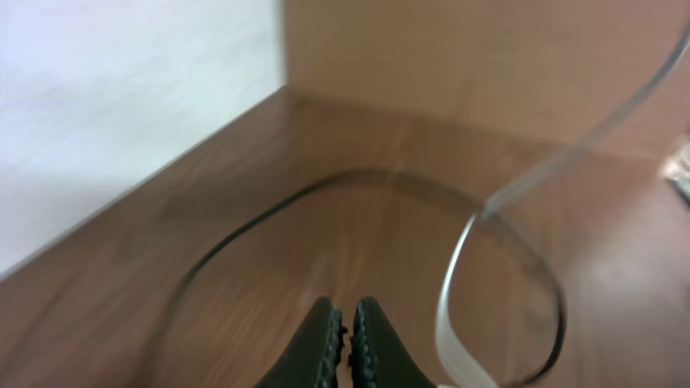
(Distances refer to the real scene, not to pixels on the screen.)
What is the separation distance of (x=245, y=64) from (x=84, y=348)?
1.843ft

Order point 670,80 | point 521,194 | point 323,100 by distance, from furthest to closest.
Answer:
point 323,100 > point 670,80 > point 521,194

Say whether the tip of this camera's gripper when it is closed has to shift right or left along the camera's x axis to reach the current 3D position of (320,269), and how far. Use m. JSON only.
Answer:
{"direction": "left", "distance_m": 0.031}

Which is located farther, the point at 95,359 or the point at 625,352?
the point at 625,352

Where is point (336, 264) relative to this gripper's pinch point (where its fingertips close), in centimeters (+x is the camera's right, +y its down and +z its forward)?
(-1.2, 5.0, 32.3)

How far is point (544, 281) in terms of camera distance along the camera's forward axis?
415 mm

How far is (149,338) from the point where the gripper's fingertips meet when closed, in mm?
316

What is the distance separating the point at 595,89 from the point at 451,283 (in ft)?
1.679

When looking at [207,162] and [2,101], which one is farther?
[207,162]

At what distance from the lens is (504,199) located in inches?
21.51

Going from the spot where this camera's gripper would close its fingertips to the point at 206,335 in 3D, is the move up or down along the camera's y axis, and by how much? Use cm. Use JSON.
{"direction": "down", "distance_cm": 10.2}

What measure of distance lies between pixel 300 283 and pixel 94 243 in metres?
0.261

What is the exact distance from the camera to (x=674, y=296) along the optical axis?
0.408 metres

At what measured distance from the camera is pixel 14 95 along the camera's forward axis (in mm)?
345

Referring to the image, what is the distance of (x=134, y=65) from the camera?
465 millimetres

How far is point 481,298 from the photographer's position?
1.278 ft

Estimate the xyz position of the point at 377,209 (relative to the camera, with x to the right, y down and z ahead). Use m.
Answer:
(0.043, 0.022, 0.507)

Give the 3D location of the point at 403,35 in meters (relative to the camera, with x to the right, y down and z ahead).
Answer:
(0.112, -0.319, 0.696)

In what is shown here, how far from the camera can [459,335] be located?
35.0cm

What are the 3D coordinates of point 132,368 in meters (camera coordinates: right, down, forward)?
(-0.190, 0.153, 0.305)

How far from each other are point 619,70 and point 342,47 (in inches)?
20.51

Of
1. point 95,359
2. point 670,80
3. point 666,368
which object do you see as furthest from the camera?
point 670,80

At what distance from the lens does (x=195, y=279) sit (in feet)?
1.272

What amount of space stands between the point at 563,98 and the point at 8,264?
2.871 ft

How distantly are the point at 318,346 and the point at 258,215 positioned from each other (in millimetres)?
432

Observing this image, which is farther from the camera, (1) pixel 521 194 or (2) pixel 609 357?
(1) pixel 521 194

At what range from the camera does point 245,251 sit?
42.7 centimetres
